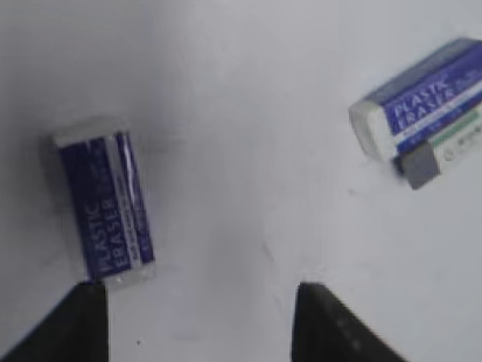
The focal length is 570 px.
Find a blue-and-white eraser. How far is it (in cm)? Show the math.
Pixel: (427, 97)
Edge pixels: (407, 71), (444, 126)
Size in the image = √((444 - 407)² + (126 - 71)²) = 66 px
Actual size ≈ 2.3 cm
Distance from the camera = focal length × actual size / size in the image = 570 × 2.3 / 66 = 19.9 cm
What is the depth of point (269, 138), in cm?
18.4
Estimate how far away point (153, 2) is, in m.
0.16
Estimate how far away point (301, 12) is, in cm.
17.4
